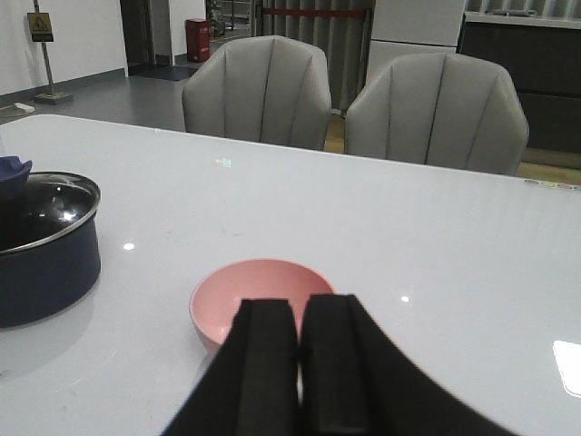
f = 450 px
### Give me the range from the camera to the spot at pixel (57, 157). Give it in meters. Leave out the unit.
0.851

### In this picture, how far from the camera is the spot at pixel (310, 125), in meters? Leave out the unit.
1.331

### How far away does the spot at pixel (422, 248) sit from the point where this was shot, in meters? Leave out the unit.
0.612

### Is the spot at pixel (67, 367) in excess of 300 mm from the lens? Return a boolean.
True

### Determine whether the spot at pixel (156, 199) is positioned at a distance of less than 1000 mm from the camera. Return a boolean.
True

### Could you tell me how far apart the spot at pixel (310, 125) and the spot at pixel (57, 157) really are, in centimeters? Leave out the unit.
71.0

